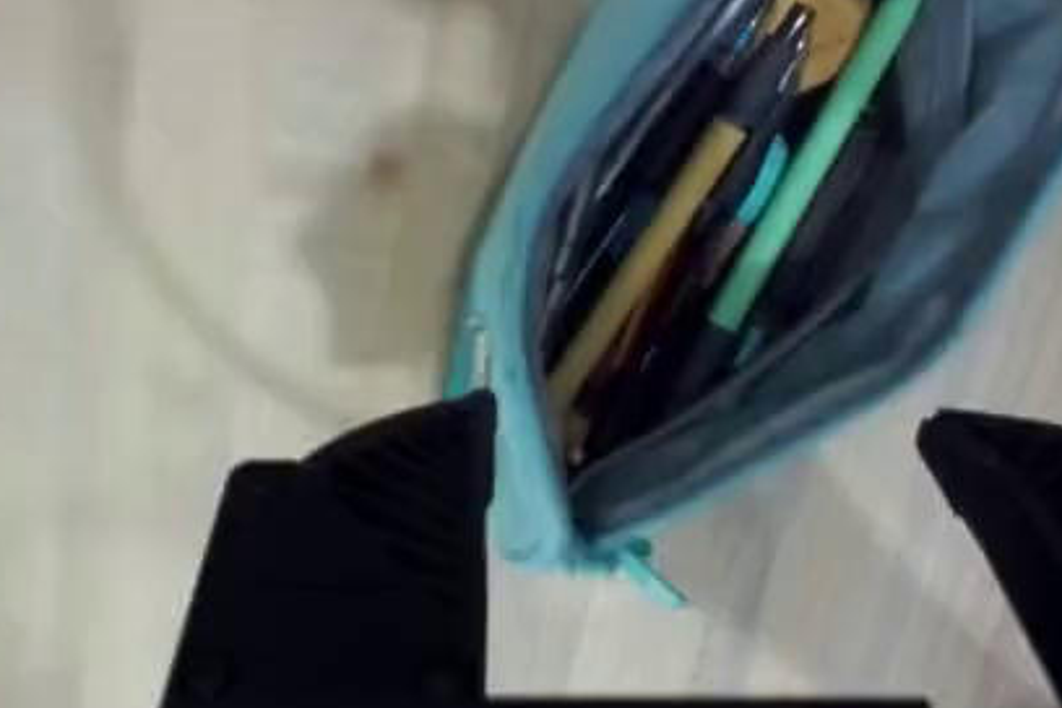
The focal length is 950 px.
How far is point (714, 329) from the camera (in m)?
0.290
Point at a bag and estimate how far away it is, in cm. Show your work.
Location: (1006, 66)
Endpoints: (554, 84), (949, 337)
Span in pixels = √((949 − 554)² + (337 − 84)²) = 469 px
Physical span ≈ 12.7 cm
Distance from the camera = focal length × physical span ÷ span in pixels = 950 × 12.7 ÷ 469 = 25.7 cm
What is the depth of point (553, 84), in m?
0.301
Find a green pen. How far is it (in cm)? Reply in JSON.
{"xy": [901, 6], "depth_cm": 26.6}
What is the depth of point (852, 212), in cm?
28.4
